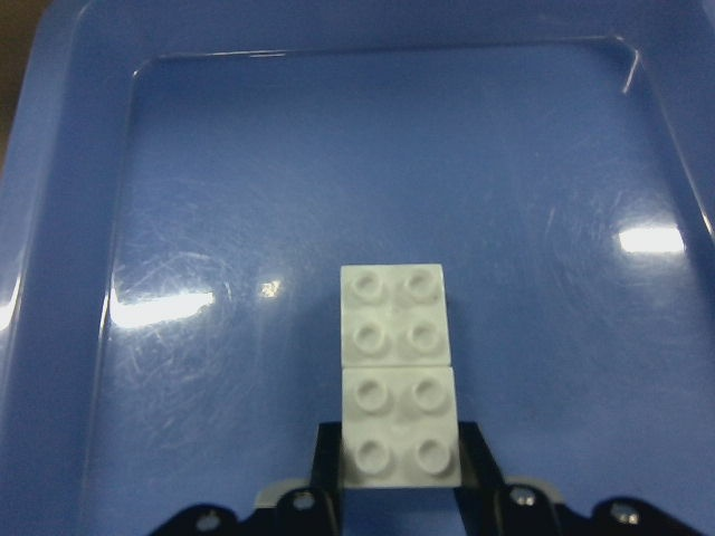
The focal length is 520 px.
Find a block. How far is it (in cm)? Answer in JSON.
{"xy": [393, 309], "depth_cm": 15.6}
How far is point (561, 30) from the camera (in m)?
0.23
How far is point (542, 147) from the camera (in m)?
0.21
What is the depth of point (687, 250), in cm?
18.8
